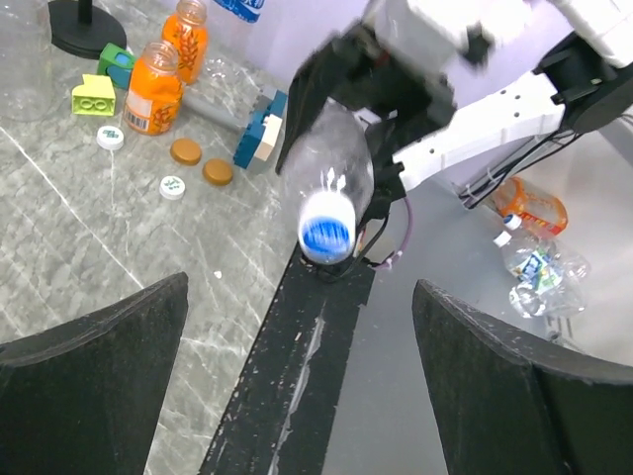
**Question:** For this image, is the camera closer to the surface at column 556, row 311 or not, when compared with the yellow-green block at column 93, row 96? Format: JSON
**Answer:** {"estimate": false}

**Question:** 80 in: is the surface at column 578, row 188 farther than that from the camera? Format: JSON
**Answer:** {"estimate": false}

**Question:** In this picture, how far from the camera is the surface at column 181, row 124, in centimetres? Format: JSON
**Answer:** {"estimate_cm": 55.6}

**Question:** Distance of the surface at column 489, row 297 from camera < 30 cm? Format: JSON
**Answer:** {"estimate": false}

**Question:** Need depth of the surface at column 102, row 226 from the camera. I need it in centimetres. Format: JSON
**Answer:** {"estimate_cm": 42.7}

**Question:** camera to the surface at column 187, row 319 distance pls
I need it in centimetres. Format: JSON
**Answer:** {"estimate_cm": 41.9}

